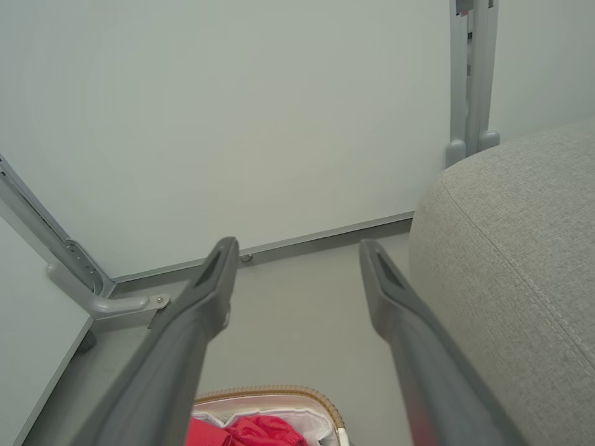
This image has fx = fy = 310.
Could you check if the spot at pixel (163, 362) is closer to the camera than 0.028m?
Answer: no
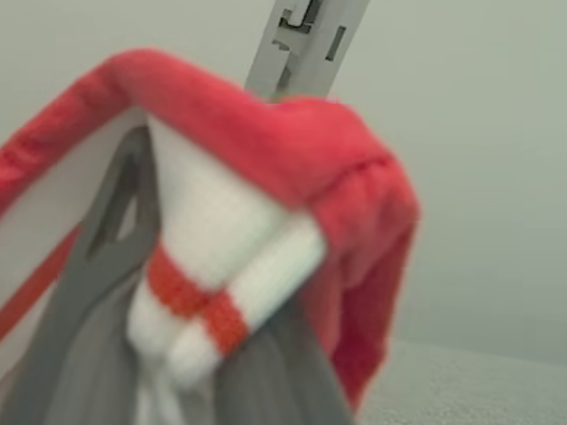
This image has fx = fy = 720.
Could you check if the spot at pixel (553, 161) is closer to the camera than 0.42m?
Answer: no
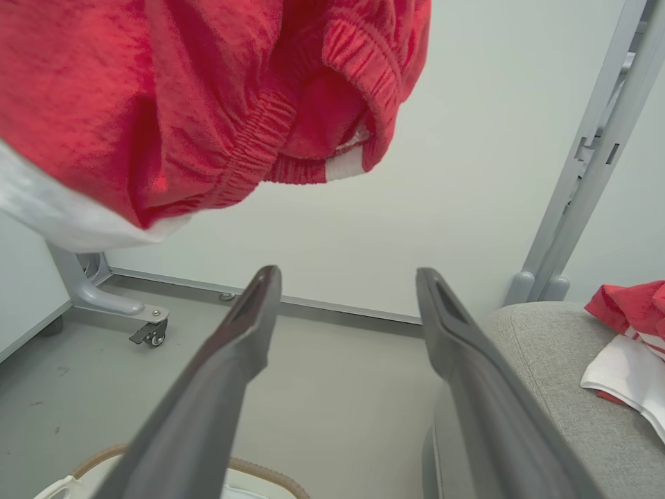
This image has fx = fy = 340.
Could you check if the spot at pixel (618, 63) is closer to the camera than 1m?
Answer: yes
